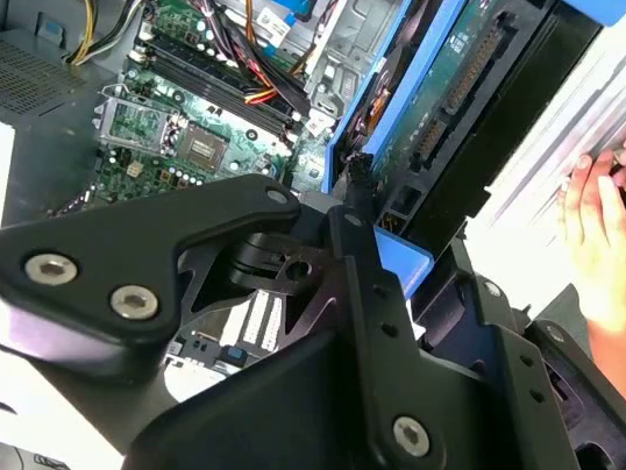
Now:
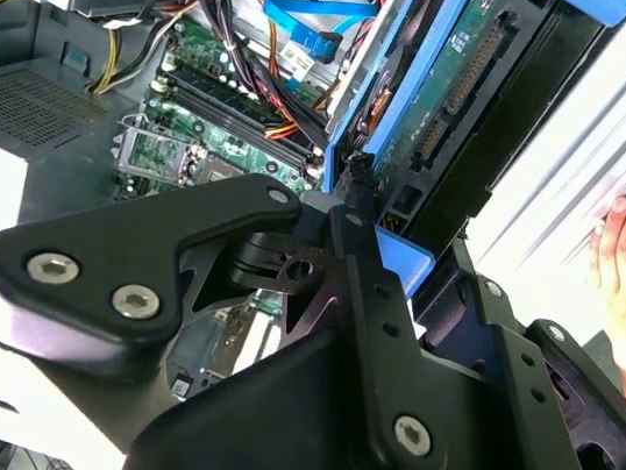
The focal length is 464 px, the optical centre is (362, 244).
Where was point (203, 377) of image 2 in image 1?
[194, 338]
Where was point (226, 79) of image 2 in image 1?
[204, 47]
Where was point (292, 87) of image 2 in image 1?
[269, 54]
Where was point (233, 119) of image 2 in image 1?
[212, 87]
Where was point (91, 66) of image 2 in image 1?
[67, 38]
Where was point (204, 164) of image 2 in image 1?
[185, 133]
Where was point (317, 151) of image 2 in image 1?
[296, 117]
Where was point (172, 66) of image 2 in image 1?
[150, 36]
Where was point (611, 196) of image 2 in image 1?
[576, 153]
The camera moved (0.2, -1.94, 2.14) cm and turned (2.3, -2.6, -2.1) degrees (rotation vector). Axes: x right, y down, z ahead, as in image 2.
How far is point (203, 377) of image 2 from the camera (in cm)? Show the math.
In image 1: (194, 338)
Lens distortion: small
Without the rotation = (194, 338) rotated by (-2.3, 2.6, 2.1) degrees = (212, 350)
Shift in y = 350 - 377 = -27 px
Pixels from centre = 350 - 244 = 106 px
Depth = (focal length × move down - pixels from centre × move ahead) / shift = (464 × (-1.94) - 106 × 2.14) / (-27) = (-900.16 - 226.84) / (-27) = -1127 / (-27) = 41.7 cm
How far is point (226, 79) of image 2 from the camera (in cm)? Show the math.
In image 1: (204, 47)
Lens distortion: small
Without the rotation = (204, 47) rotated by (-2.3, 2.6, 2.1) degrees = (236, 66)
Shift in y = 66 - 79 = -13 px
Pixels from centre = 66 - 244 = -178 px
Depth = (focal length × move down - pixels from centre × move ahead) / shift = (464 × (-1.94) - (-178) × 2.14) / (-13) = (-900.16 - (-380.92)) / (-13) = -519.24 / (-13) = 39.9 cm
